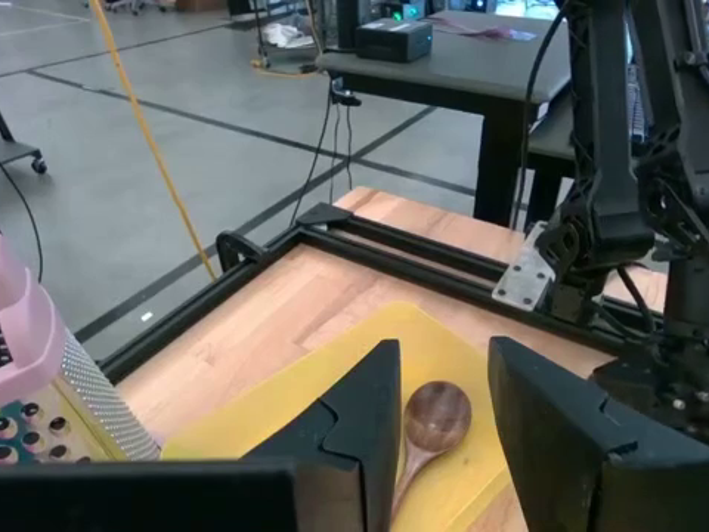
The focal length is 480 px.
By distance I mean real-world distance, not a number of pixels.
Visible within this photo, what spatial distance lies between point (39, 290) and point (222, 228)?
2.048 m

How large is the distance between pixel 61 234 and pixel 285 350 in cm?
212.4

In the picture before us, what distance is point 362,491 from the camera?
6.0cm

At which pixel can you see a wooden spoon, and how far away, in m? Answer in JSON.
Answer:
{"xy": [436, 418], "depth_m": 0.411}

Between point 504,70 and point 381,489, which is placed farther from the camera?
point 504,70

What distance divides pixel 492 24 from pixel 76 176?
2401mm

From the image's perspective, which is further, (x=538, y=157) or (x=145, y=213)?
(x=145, y=213)

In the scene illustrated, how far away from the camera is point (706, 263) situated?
12.24 inches

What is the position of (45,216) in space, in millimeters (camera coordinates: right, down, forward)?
(-1452, -233, 2374)

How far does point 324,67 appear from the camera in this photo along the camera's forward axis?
970 millimetres

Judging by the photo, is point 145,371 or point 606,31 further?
point 145,371

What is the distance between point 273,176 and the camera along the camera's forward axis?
2.655 m

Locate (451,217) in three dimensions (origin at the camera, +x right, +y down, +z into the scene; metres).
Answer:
(0.149, -0.073, 0.724)

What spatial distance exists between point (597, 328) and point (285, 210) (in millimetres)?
1967

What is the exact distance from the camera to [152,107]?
358.8 cm

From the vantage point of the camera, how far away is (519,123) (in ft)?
2.612

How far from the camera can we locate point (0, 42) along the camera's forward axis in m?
4.306

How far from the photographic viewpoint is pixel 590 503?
5.9 cm
